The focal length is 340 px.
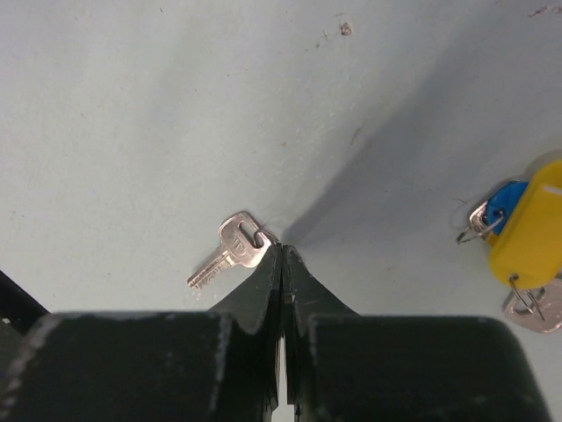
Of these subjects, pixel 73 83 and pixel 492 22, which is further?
pixel 73 83

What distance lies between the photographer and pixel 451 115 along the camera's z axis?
0.116m

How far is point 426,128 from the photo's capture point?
120 mm

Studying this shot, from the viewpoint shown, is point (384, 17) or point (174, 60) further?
point (174, 60)

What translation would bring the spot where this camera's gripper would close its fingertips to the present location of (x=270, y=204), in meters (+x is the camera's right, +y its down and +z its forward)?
(-0.005, -0.021, 0.000)

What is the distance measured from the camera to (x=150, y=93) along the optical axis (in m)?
0.149

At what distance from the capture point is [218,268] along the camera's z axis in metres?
0.172

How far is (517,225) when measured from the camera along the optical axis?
0.377 feet

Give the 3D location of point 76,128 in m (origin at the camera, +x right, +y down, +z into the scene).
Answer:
(-0.103, -0.042, 0.168)

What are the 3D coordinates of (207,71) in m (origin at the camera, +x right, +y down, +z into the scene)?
(-0.031, -0.057, 0.137)

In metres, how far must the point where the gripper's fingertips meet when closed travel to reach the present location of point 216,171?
0.046

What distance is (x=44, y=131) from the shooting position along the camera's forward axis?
0.576 feet

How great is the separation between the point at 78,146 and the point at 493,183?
0.612 ft

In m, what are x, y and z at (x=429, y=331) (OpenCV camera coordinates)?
(0.014, 0.011, 0.033)

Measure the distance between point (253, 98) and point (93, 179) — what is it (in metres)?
0.100

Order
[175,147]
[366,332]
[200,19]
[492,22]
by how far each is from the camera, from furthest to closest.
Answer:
[175,147]
[200,19]
[492,22]
[366,332]

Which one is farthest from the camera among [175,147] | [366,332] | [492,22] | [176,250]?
[176,250]

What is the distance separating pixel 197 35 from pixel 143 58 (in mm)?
28

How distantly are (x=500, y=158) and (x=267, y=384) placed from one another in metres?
0.107

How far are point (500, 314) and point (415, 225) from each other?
0.050 m

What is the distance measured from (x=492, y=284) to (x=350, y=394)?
0.416 ft

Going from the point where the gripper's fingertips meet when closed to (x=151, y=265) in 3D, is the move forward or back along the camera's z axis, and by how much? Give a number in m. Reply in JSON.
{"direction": "forward", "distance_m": 0.036}

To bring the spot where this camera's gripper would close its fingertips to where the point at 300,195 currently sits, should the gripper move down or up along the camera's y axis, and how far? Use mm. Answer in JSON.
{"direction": "up", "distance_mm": 24}

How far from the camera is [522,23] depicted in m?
0.102

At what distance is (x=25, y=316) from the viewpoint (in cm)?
25.3

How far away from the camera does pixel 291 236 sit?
15.2cm

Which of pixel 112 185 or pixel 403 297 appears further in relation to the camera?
pixel 112 185
